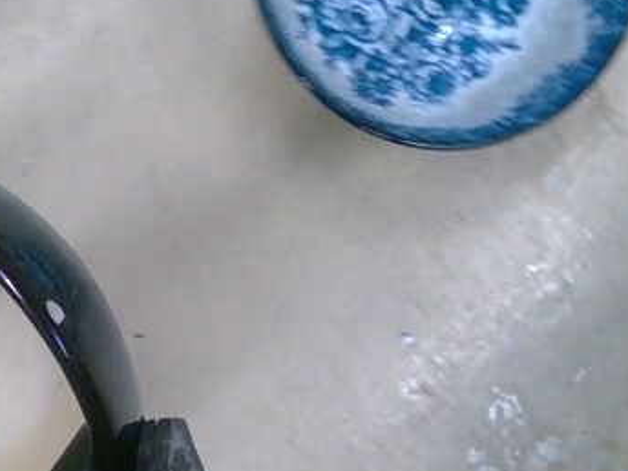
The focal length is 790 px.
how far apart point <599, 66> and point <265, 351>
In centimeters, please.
The distance is about 14.1 cm.
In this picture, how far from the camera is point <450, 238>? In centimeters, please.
Roughly 30.3 cm.
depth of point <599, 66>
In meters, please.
Its depth is about 0.254 m.
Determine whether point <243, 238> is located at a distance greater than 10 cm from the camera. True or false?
True
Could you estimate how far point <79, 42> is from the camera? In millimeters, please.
Approximately 280 mm.
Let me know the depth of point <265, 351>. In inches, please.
Close to 11.4 in.
